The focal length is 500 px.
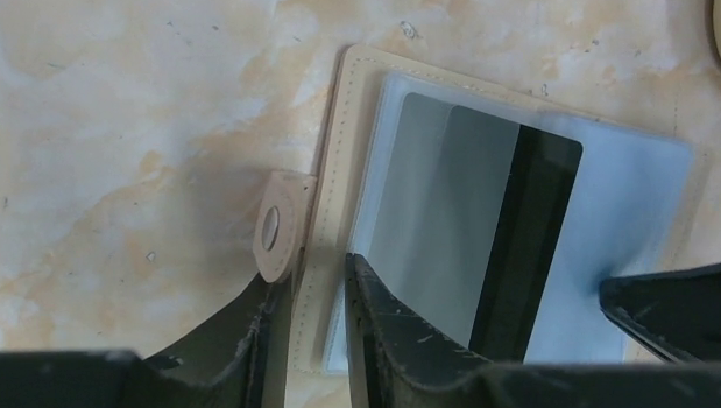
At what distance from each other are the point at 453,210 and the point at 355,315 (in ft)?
0.181

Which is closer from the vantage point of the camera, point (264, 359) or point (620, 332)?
point (264, 359)

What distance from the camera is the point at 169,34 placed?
0.129m

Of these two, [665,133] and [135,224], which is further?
[665,133]

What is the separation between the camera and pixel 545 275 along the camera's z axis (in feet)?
0.612

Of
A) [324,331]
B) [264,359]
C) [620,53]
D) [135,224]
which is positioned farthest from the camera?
[620,53]

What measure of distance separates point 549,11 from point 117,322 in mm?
172

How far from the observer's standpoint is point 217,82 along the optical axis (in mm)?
136

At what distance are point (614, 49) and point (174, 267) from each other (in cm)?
17.4

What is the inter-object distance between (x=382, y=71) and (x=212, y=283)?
0.082m

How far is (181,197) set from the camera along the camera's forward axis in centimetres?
13.7

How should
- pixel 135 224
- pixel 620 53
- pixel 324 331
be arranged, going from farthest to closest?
1. pixel 620 53
2. pixel 324 331
3. pixel 135 224

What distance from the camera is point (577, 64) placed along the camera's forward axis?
0.188 m

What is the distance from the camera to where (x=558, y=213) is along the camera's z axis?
0.184m

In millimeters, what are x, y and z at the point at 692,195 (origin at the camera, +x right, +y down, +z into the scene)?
(141, -4, 226)

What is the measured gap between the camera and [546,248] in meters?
0.185

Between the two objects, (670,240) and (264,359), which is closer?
(264,359)

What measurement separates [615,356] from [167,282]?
177mm

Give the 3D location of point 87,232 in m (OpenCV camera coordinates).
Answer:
(-0.073, 0.008, 0.128)

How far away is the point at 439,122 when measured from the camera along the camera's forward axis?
16.1cm

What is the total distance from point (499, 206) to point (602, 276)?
2.30 inches

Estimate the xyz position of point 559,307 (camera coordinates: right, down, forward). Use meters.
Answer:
(0.073, 0.038, 0.192)

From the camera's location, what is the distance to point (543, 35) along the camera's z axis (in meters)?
0.180
